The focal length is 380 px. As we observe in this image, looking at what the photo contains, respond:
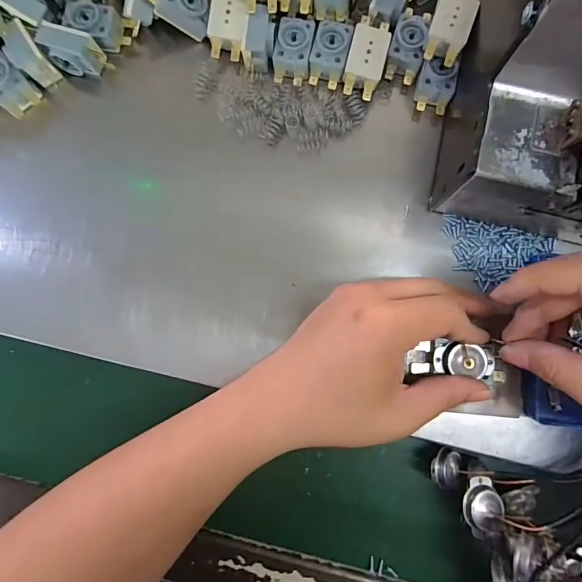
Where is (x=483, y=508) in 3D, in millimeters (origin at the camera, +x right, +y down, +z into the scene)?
(122, 136, 244)

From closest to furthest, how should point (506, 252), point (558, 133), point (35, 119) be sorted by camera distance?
point (558, 133) < point (506, 252) < point (35, 119)

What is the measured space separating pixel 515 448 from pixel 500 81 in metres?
0.23

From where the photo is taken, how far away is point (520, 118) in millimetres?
196

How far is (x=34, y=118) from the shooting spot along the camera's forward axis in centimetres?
30.0

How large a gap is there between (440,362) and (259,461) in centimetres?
12.0

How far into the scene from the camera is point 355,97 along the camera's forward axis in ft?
0.91

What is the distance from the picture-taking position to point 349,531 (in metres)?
0.29

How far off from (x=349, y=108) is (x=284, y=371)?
0.644 ft

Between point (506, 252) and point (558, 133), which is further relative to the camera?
point (506, 252)

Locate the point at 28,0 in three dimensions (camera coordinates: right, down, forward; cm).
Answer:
(-18.9, -21.0, 27.9)

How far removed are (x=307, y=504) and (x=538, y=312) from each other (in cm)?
20.7

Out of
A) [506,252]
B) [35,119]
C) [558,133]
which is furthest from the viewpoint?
[35,119]

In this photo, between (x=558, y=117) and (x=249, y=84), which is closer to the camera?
(x=558, y=117)

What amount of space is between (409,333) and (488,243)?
12.3cm

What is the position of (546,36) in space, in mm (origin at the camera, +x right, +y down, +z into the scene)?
(118, -118, 163)

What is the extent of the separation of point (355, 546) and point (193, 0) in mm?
412

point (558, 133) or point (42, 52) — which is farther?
point (42, 52)

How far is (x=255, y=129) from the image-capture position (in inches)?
11.17

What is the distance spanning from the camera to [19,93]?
0.946 feet

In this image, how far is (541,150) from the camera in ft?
0.64

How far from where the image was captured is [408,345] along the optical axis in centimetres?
19.7

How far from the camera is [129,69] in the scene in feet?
1.03
